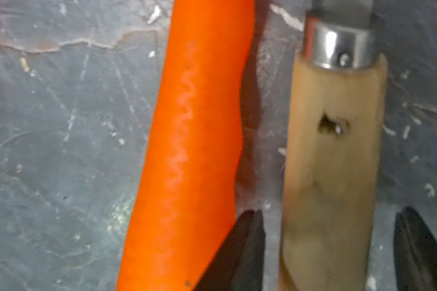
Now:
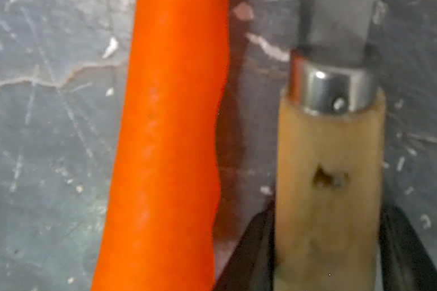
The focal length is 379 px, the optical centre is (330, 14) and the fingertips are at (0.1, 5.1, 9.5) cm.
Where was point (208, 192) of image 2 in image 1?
[232, 143]
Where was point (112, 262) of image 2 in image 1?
[148, 199]
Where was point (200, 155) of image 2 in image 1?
[227, 107]
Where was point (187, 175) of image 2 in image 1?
[215, 124]
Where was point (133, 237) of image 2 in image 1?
[167, 176]
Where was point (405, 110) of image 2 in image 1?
[410, 80]
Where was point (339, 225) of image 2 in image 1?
[339, 170]
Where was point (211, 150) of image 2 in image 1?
[236, 105]
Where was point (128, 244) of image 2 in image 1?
[162, 183]
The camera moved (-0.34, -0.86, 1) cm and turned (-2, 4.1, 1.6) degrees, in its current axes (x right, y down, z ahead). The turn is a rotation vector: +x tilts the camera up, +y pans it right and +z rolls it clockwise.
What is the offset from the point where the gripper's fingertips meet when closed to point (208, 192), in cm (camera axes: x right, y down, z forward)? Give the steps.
Same point in image 1: (232, 143)
Lens distortion: small
Corrected for the turn = (232, 143) rotated by (2, -4.1, -1.6) degrees = (207, 134)
Parallax in y = 134 − 192 = -58 px
Pixels from centre = 134 − 14 = 120 px
Depth = (focal length × move down − pixels from centre × move ahead) / parallax = (379 × (-0.86) − 120 × 1) / (-58) = (-325.94 − 120) / (-58) = -445.94 / (-58) = 7.7 cm
Right of the camera ≈ -2.5 cm
Down from the camera ≈ 3.4 cm
From the fingertips = (right, down, depth) − fingertips = (-2.5, 3.4, 7.7) − (0.1, 5.1, 9.5) = (-2.6, -1.7, -1.8) cm
Between the fingers? no
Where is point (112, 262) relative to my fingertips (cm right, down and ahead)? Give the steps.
Same point in image 1: (148, 199)
Lens distortion: small
Corrected for the turn = (148, 199) rotated by (2, -4.1, -1.6) degrees = (122, 195)
Parallax in y = 195 − 262 = -67 px
Pixels from centre = 195 − 14 = 181 px
Depth = (focal length × move down − pixels from centre × move ahead) / parallax = (379 × (-0.86) − 181 × 1) / (-67) = (-325.94 − 181) / (-67) = -506.94 / (-67) = 7.6 cm
Right of the camera ≈ -4.4 cm
Down from the camera ≈ 4.6 cm
From the fingertips = (right, down, depth) − fingertips = (-4.4, 4.6, 7.6) − (0.1, 5.1, 9.5) = (-4.5, -0.5, -1.9) cm
Between the fingers? maybe
